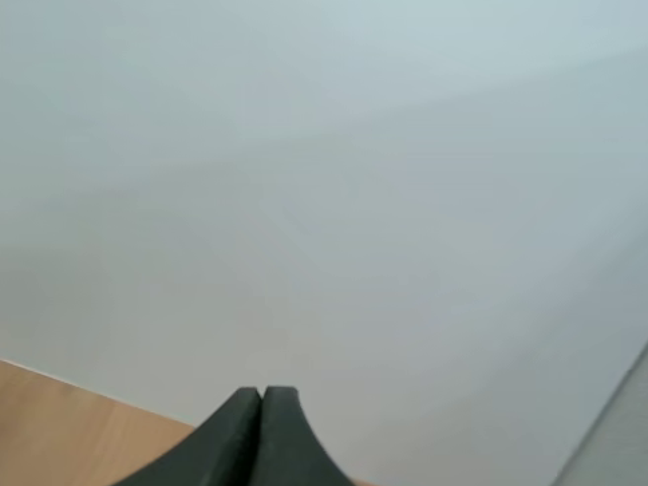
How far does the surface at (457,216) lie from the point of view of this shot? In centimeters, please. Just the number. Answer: 48.7
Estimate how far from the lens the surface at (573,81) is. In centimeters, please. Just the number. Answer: 45.3
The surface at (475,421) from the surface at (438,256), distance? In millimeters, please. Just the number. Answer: 195
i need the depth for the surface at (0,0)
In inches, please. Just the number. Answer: 16.5
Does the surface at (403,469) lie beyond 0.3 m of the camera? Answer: Yep
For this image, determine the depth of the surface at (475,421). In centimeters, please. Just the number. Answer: 55.1
